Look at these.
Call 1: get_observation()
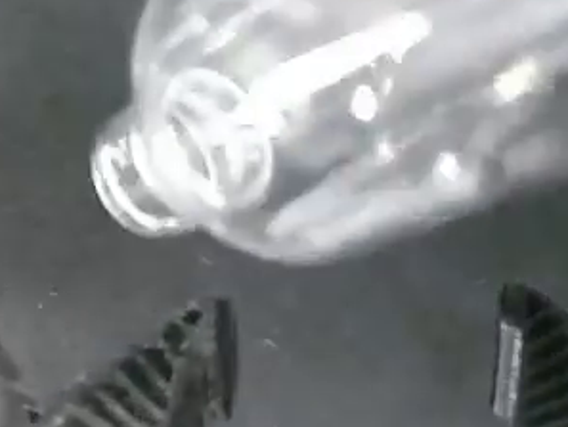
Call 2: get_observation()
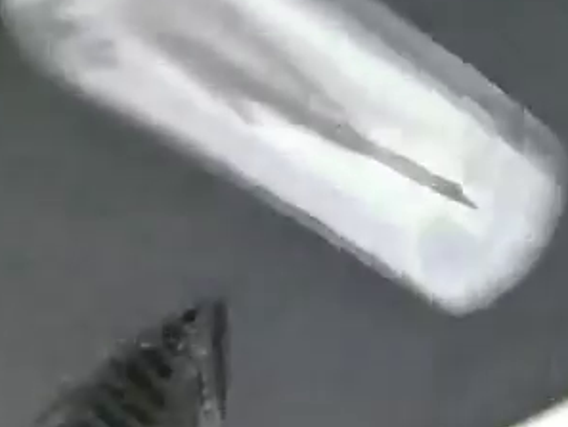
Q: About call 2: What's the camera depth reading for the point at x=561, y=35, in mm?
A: 178 mm
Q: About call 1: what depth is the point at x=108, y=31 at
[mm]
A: 146 mm
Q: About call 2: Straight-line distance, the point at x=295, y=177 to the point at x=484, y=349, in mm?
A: 72 mm
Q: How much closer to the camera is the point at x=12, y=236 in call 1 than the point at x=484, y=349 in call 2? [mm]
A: 32 mm
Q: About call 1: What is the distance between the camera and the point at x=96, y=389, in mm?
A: 108 mm
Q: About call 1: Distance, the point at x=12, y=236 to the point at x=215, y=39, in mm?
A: 79 mm
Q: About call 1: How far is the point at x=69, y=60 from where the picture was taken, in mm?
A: 154 mm
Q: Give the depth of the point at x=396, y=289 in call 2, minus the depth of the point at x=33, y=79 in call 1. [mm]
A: 49 mm
